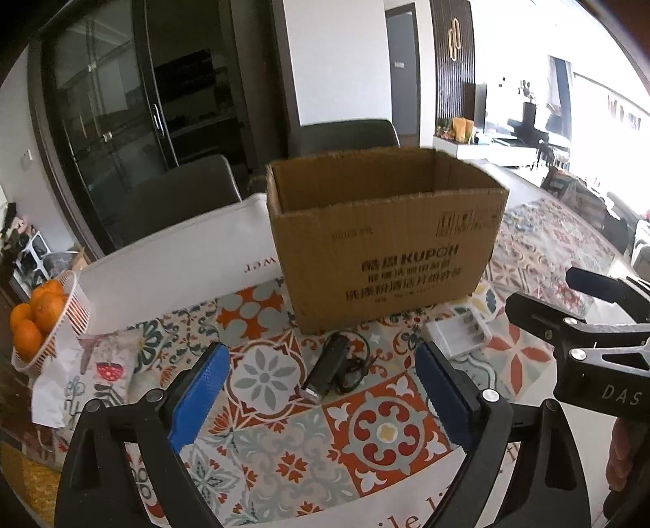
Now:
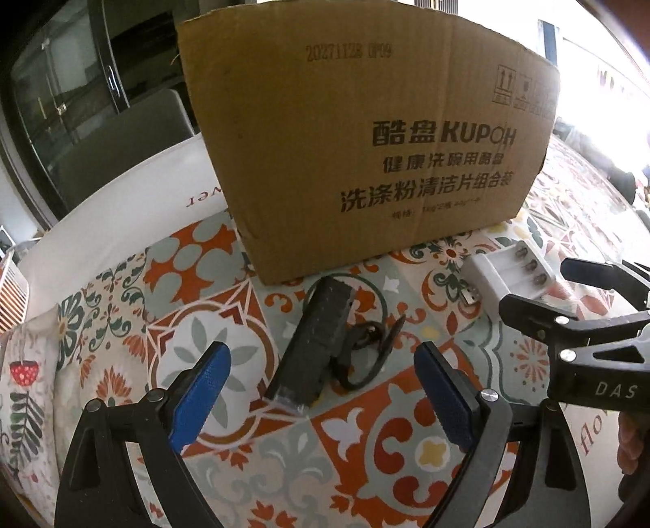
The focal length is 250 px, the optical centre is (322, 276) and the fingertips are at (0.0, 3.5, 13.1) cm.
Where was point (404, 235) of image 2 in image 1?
[385, 310]
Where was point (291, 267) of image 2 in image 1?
[319, 324]
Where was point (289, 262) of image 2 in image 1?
[317, 322]
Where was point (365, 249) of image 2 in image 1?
[362, 317]
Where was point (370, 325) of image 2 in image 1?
[358, 359]
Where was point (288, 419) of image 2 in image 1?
[309, 406]
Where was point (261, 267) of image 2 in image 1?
[301, 323]
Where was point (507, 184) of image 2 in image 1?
[457, 275]
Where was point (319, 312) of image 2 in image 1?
[331, 351]
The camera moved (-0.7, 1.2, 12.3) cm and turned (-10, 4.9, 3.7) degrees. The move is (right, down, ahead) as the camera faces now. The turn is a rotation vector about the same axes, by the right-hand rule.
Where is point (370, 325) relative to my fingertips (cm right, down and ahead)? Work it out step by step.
Same point in image 1: (358, 359)
Lens distortion: too large to triangulate
Depth ≈ 12.7 cm
Right of the camera = (x - centre x) · depth / focal length = (370 - 322) · 12.7 / 250 = 2.4 cm
Down from the camera = (y - centre y) · depth / focal length = (325 - 276) · 12.7 / 250 = 2.5 cm
Offset = (right, down, depth) - fingertips = (2.4, 2.5, 12.7) - (0.0, 3.5, 13.1) = (2.4, -1.0, -0.4) cm
Between the fingers? maybe
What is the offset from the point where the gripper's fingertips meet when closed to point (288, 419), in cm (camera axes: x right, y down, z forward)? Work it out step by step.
Same point in image 1: (309, 406)
Lens distortion: large, but it has little effect on this depth
Without the rotation = (309, 406) rotated by (10, -4.9, -3.7) degrees = (296, 357)
Disparity in y = 357 - 419 = -62 px
Pixels from centre = 357 - 276 = 81 px
Depth = (focal length · move down - pixels from centre · move ahead) / disparity = (250 · 1.2 - 81 · 12.3) / (-62) = (300 - 996.3) / (-62) = -696.3 / (-62) = 11.2 cm
Right of the camera ≈ -1.7 cm
Down from the camera ≈ 7.3 cm
Offset = (right, down, depth) - fingertips = (-1.7, 7.3, 11.2) - (0.0, 3.5, 13.1) = (-1.7, 3.8, -1.9) cm
Between the fingers? no
